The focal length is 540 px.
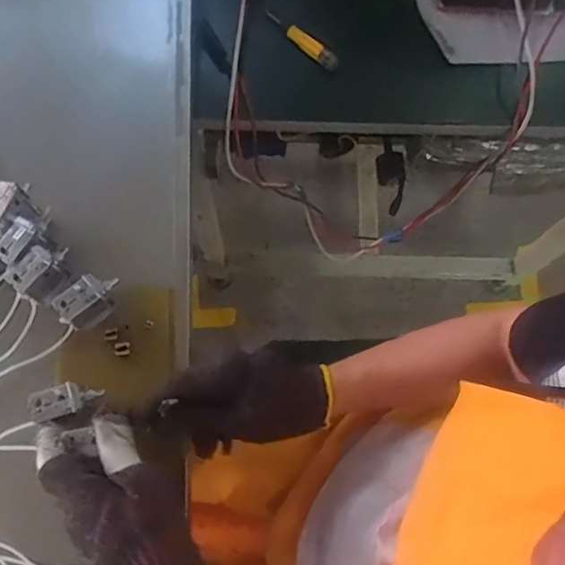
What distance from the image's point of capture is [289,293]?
1338 mm

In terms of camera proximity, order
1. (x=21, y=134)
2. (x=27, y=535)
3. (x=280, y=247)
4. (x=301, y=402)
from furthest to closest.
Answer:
(x=280, y=247)
(x=21, y=134)
(x=27, y=535)
(x=301, y=402)

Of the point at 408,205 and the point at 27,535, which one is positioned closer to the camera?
the point at 27,535

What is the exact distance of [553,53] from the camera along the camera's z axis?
0.657m

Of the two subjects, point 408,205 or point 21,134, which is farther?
point 408,205

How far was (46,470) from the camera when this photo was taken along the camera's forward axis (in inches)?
15.00

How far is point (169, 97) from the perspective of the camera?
1.900 ft

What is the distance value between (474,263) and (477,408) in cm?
100.9

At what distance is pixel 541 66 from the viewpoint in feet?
2.114

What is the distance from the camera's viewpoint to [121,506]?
0.352 metres

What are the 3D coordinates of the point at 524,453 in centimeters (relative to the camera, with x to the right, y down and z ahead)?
(11.9, 8.5, 26.4)

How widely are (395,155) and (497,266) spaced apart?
23.12 inches

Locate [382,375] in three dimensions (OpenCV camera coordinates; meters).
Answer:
(0.082, 0.076, 0.440)

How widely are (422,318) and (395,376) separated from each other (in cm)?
100.4

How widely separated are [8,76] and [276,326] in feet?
2.985

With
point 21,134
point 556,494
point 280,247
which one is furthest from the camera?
point 280,247

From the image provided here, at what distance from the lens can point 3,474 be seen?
0.528 m

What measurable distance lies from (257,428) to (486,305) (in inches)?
44.59

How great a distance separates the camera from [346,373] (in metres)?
0.441

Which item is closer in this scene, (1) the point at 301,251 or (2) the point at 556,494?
(2) the point at 556,494

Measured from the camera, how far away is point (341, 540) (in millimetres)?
417

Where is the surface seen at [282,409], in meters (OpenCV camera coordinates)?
(0.000, 0.101, 0.424)

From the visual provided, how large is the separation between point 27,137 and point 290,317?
2.826 ft
